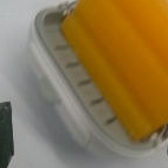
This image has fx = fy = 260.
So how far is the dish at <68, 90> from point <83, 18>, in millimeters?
55 mm.
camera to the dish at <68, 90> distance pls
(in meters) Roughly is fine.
0.18 m.
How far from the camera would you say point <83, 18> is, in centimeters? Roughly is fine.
19 cm.
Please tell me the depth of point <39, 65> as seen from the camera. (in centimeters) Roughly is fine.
19 cm.
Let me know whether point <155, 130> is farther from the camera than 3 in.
Yep.
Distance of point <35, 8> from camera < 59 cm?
Yep.
